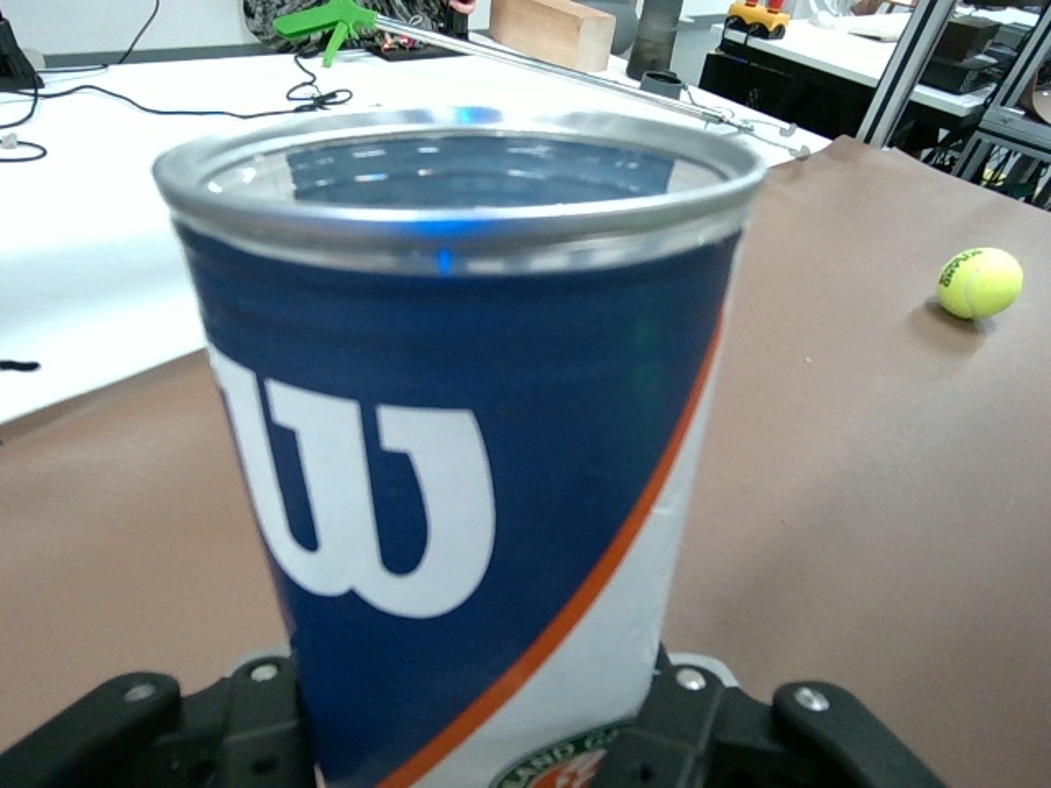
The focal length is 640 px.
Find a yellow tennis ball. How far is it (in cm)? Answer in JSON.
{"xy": [979, 283], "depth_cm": 60.0}
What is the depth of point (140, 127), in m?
0.75
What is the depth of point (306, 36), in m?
1.06
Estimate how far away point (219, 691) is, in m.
0.10
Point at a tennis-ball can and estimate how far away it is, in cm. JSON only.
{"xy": [462, 302], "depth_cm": 6.3}
